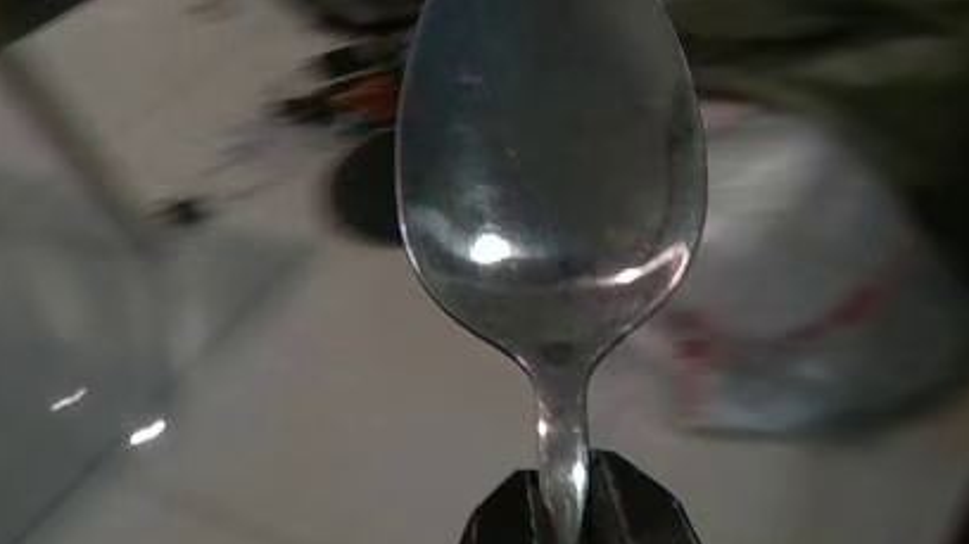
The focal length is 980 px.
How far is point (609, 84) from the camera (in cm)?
12.7
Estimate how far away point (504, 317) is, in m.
0.124
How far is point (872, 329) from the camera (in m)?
1.080
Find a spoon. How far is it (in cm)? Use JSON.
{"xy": [549, 136], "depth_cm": 12.5}
